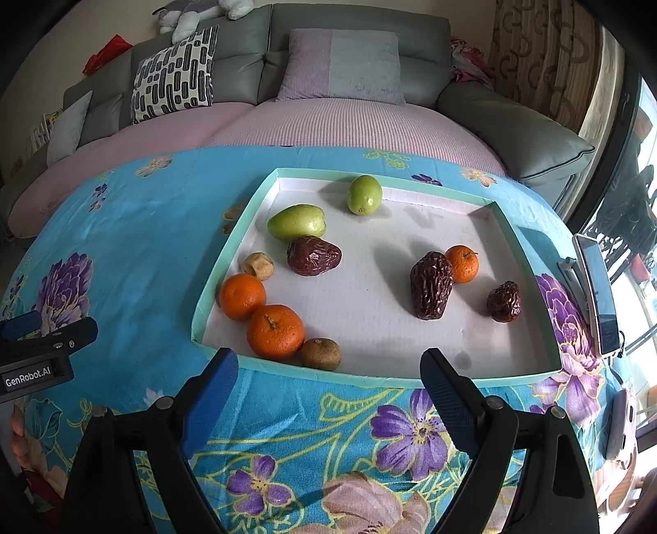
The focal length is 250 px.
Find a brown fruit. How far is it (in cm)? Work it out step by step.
Pixel: (320, 353)
Edge pixels: (299, 349), (341, 357)
Span in the image = √((341 − 299)² + (357 − 349)²) = 43 px
Physical span ≈ 2.8 cm
Depth = focal length × physical span / span in the image = 250 × 2.8 / 43 = 16.3 cm
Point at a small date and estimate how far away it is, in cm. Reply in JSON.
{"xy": [504, 301], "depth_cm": 17.5}
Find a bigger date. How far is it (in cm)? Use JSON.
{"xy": [431, 285], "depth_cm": 18.6}
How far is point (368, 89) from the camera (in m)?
0.603
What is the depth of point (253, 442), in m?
0.135
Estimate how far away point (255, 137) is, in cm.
45.2
